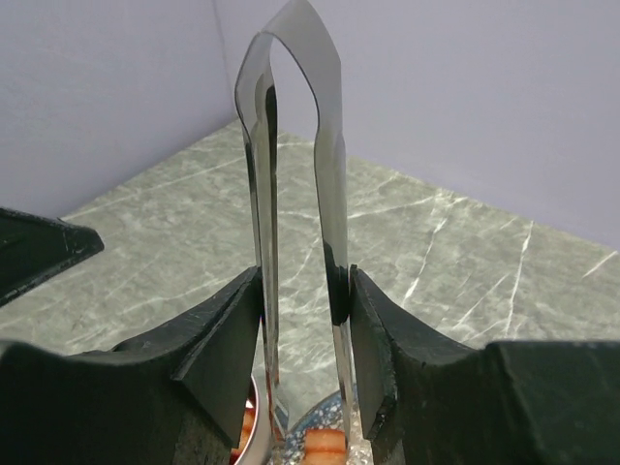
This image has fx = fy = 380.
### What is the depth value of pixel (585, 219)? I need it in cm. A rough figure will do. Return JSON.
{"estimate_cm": 44}

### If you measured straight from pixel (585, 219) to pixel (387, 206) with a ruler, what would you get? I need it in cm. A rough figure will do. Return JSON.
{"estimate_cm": 23}

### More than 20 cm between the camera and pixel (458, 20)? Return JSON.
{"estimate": true}

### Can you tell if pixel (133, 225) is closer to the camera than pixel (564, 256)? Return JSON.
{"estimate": false}

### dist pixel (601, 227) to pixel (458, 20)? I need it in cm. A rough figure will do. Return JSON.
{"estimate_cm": 29}

